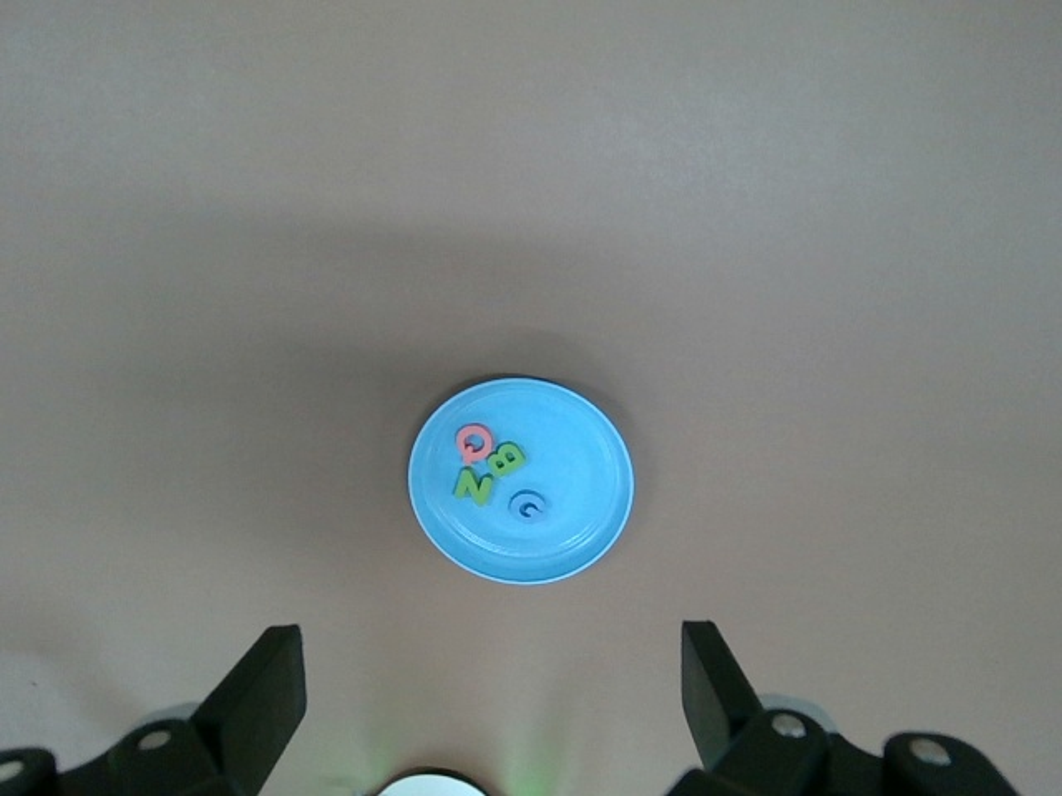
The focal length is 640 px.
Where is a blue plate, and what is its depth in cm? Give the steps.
Location: (521, 473)
Endpoints: (443, 404), (597, 557)
Apparent span = sqrt((597 - 443)^2 + (557 - 404)^2) = 217 px
Actual span ≈ 19.7 cm
Distance from the camera = focal length * actual span / apparent span = 640 * 19.7 / 217 = 58.1 cm
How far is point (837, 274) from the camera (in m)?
0.517
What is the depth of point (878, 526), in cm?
57.9
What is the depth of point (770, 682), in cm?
63.6
